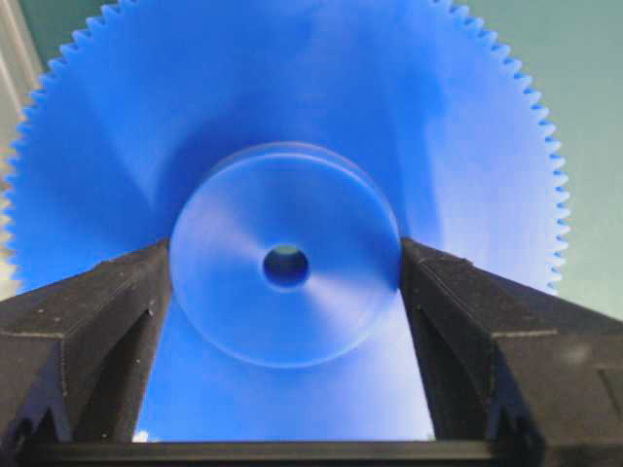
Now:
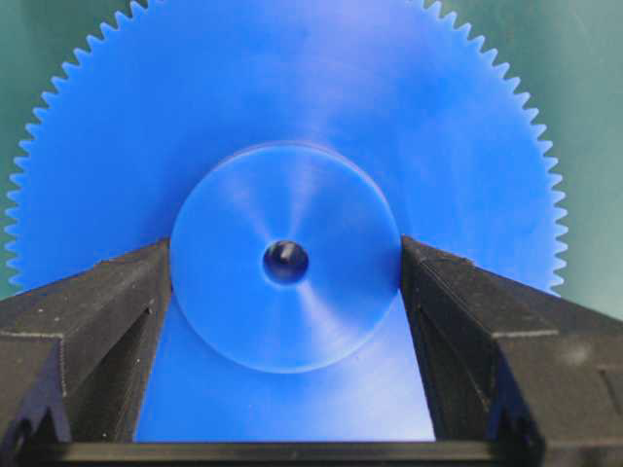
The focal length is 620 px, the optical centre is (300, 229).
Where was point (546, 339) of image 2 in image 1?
on the gripper
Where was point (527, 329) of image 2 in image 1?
on the gripper
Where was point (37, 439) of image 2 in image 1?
on the gripper
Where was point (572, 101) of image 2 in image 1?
out of view
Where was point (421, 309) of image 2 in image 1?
on the gripper
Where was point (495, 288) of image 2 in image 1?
on the gripper
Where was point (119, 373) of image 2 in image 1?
on the gripper
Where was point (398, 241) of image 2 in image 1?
moved
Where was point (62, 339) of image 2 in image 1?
on the gripper
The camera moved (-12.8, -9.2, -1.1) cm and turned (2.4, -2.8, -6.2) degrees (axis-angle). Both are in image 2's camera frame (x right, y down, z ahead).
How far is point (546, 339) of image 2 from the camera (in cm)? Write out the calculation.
Match in image 1: it moves with the camera, so can't triangulate
Depth by eye ~ 9.6 cm
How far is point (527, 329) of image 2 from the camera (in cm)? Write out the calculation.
Match in image 1: it moves with the camera, so can't triangulate
Depth by eye ~ 9.9 cm
